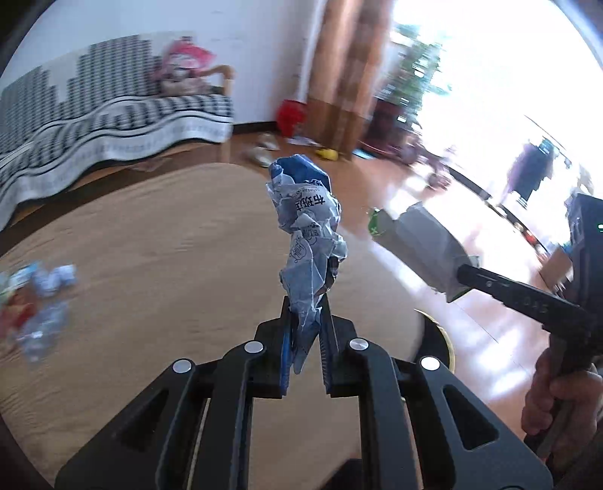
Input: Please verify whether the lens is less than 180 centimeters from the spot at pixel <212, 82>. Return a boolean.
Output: true
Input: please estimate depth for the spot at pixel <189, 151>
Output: 147.1 centimeters
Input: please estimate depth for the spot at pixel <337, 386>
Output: 6.3 centimeters
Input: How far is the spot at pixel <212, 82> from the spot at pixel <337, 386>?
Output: 141.0 centimeters
